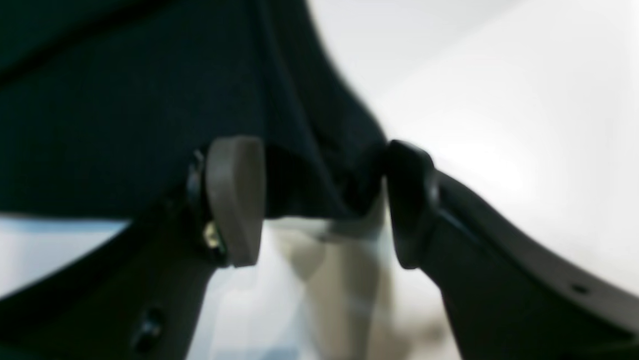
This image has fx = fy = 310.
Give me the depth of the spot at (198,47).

Close to 12.2 cm.

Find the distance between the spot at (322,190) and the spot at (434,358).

The distance is about 8.2 cm.

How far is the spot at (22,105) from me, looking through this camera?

I'd say 12.1 cm.

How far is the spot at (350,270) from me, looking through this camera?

It's 12.4 cm away.

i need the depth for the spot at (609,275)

Its depth is about 12.3 cm.

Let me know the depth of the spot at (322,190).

11.3 cm or so.

